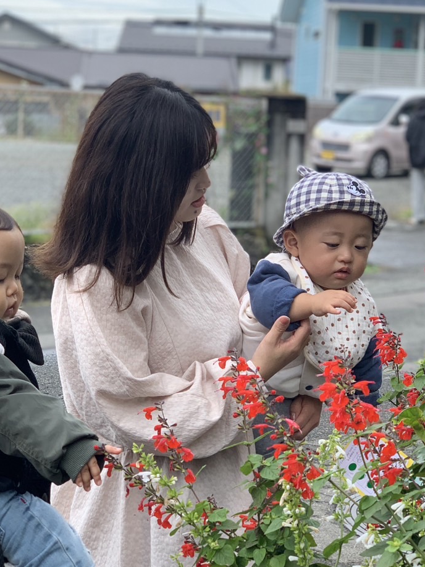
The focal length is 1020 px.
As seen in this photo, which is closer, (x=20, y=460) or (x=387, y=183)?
(x=20, y=460)

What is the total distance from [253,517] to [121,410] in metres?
0.47

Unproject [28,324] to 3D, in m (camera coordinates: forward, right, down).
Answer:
(2.10, -0.38, 0.08)

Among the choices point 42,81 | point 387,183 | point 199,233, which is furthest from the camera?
point 42,81

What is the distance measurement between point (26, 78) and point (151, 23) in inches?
1297

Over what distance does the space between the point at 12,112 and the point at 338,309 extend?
773 cm

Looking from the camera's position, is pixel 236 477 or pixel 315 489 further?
pixel 236 477

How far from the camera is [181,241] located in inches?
94.0

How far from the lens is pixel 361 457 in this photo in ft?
6.79

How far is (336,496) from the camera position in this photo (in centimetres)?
166

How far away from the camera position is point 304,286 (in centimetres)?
240

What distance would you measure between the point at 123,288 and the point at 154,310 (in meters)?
0.13

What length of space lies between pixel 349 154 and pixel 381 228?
16.8m

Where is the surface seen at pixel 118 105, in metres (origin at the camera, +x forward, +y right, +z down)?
(2.20, -0.20, -0.39)

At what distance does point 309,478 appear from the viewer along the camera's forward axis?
1633 mm

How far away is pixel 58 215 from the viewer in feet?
7.65

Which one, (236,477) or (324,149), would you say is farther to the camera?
(324,149)

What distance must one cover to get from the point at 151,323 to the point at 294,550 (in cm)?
73

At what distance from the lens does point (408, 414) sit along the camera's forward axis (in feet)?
5.78

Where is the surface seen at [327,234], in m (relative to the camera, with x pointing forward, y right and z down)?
(2.40, 0.27, -0.12)

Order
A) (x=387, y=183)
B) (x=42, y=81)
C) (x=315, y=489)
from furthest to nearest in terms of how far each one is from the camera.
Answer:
(x=42, y=81) → (x=387, y=183) → (x=315, y=489)

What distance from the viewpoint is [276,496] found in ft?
5.87

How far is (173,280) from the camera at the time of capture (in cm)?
233
